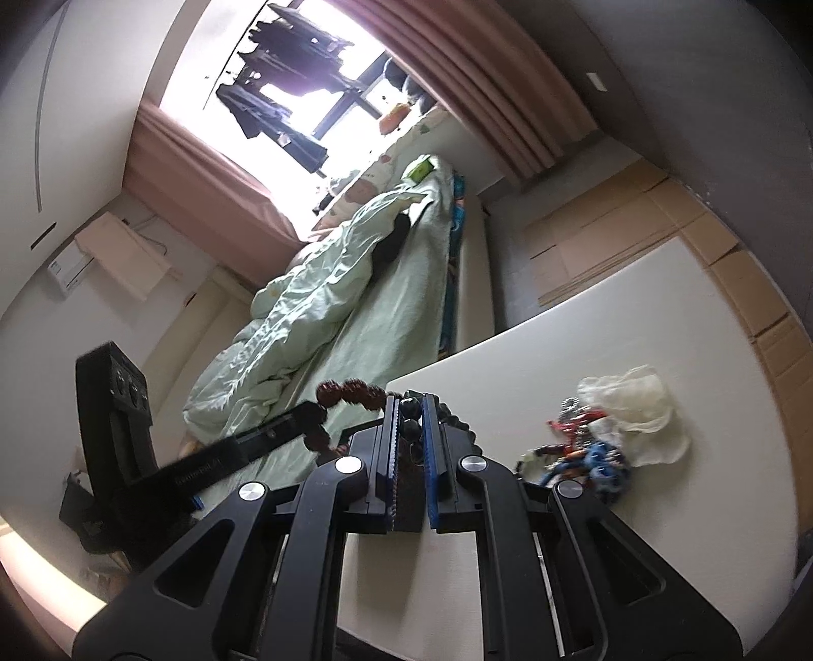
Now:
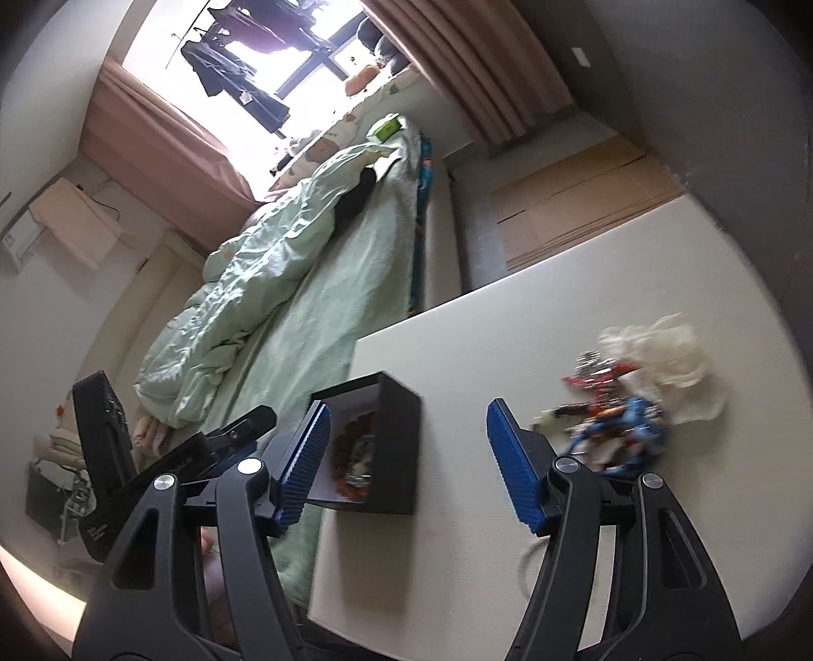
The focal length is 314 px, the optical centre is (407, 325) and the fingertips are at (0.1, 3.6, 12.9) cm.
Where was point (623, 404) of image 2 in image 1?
[587, 448]
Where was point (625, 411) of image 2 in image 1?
[586, 453]
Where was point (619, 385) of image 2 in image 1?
[588, 430]
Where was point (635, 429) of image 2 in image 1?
[592, 470]
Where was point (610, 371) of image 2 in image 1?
[583, 417]
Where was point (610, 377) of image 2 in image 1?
[583, 422]
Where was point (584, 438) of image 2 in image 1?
[554, 475]
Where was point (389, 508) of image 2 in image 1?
[403, 527]
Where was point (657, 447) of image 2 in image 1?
[614, 487]
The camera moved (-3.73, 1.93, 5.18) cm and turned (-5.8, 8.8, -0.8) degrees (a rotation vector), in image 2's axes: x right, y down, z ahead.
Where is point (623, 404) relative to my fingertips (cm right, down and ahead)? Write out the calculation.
In image 1: (587, 448)
Lens distortion: too large to triangulate
Depth by eye ≈ 16.5 cm
Right of the camera ≈ 14.2 cm
Down from the camera ≈ 5.2 cm
From the fingertips = (right, down, depth) - fingertips = (14.2, 5.2, 16.5) - (0.1, 3.6, 12.9) = (14.1, 1.6, 3.6) cm
Between the fingers? no
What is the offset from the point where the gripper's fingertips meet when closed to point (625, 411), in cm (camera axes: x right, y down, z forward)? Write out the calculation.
In image 1: (586, 453)
Lens distortion: too large to triangulate
Depth by eye ≈ 14.7 cm
Right of the camera ≈ 12.9 cm
Down from the camera ≈ 5.0 cm
From the fingertips = (right, down, depth) - fingertips = (12.9, 5.0, 14.7) - (0.1, 3.6, 12.9) = (12.8, 1.4, 1.8) cm
Between the fingers? no
